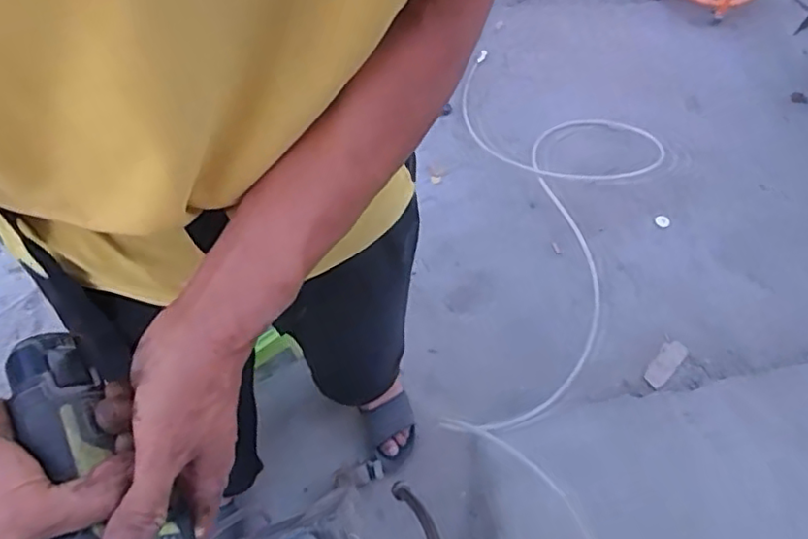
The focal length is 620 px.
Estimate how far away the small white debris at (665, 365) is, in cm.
137.1
